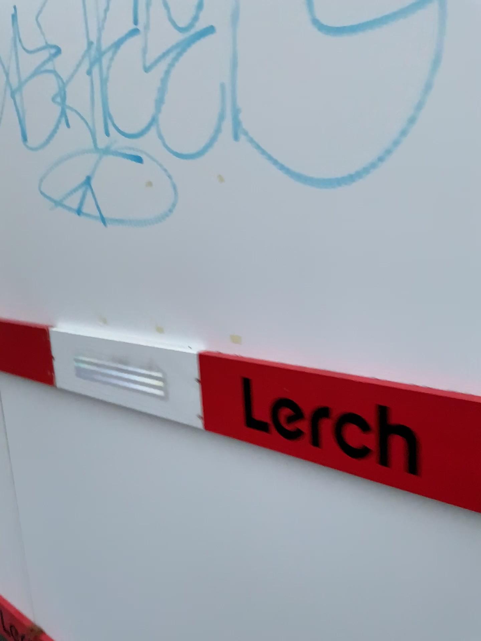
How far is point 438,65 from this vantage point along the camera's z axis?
0.61 m

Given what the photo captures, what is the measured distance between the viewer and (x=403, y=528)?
757mm

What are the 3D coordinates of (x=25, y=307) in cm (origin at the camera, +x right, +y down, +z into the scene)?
(-54, -1, 136)

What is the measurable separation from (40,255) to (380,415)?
2.96ft

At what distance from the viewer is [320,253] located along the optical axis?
0.76m

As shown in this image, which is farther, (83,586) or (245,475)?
(83,586)

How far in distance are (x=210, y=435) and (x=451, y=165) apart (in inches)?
24.0

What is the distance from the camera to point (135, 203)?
3.29 feet

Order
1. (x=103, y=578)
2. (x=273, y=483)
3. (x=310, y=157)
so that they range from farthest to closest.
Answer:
(x=103, y=578) > (x=273, y=483) > (x=310, y=157)

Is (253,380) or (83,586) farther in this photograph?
(83,586)

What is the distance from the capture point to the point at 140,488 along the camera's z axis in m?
1.17

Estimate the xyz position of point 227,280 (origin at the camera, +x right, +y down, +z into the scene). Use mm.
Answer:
(-19, -55, 885)

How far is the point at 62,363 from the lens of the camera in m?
1.25

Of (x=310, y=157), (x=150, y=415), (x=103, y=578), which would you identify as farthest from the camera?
(x=103, y=578)

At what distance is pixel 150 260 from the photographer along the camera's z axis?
3.29 feet

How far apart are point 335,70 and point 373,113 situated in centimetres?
8

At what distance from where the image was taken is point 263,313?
33.5 inches

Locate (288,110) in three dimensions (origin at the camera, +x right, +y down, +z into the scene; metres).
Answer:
(0.07, -0.28, 0.75)

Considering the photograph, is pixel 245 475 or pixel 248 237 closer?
pixel 248 237

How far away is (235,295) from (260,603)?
571mm

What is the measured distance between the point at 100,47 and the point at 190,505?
0.89m

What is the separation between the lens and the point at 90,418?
4.10ft

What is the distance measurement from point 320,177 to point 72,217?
628 millimetres
